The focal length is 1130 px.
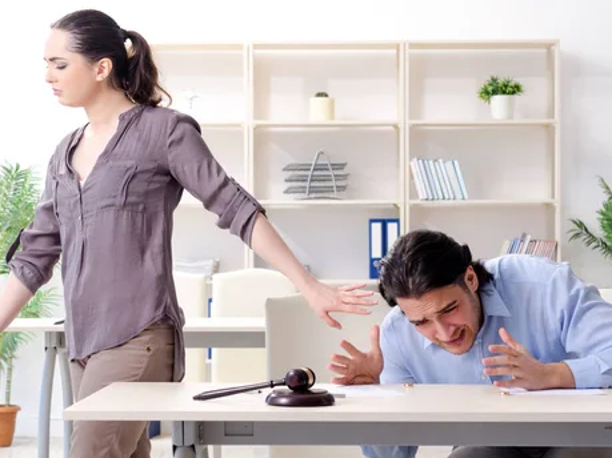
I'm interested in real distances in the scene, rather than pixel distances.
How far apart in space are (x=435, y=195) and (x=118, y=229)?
363 cm

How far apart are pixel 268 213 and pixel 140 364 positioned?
382 cm

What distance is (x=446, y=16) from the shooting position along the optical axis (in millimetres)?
5964

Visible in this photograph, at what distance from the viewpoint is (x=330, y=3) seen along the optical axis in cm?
597

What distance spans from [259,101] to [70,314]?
152 inches

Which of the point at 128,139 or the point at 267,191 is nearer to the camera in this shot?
the point at 128,139

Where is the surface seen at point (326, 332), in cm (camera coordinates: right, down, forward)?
(5, 25, 274)

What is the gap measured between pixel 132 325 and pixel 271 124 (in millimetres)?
3565

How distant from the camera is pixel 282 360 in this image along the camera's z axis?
2.67m

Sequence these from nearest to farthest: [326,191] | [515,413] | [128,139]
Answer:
[515,413]
[128,139]
[326,191]

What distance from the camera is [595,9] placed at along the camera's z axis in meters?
5.97

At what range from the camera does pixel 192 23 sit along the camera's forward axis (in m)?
5.95

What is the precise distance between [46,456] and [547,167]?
3138 millimetres

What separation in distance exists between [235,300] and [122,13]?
2.13 meters

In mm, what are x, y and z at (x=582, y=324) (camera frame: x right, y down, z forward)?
(560, 193, 2298)

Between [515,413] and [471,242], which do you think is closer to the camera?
[515,413]

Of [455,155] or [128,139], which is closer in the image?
[128,139]

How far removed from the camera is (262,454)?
5.46m

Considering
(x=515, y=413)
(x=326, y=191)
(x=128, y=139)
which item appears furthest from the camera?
(x=326, y=191)

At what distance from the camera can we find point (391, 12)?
5962 millimetres

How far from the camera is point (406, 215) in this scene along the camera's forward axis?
571 cm

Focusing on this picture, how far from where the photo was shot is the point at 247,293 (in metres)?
4.55

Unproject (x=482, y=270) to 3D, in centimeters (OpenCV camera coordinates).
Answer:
(37, 9, 238)
